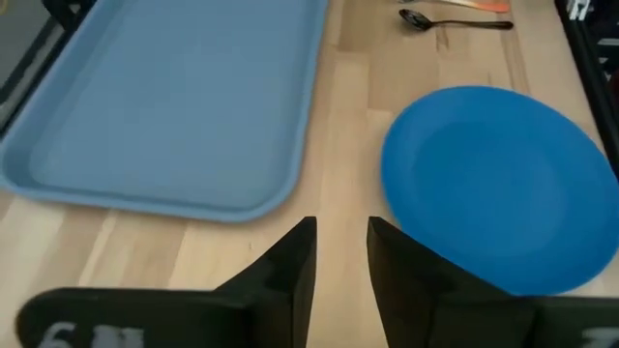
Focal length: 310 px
Question: How far should you strafe to line up with the tray near (158, 130)?
Answer: 211 mm to the left

Question: How far forward of the tool tip is the tray near (158, 130), along the tool axis?
Answer: About 304 mm

